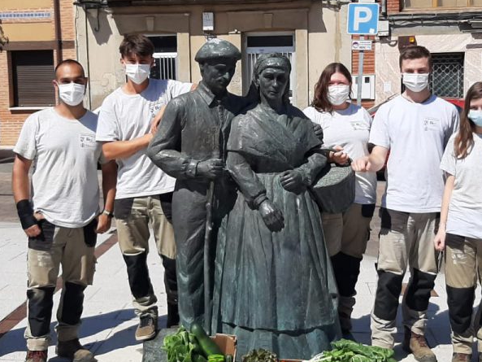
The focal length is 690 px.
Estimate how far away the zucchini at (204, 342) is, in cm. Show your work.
Endpoints: (193, 323), (222, 356)
True size ≈ 23.4 cm
Size in pixels = √((222 - 193)² + (356 - 323)²) = 44 px
Depth = focal length · true size / size in pixels = 690 · 23.4 / 44 = 367.0 cm
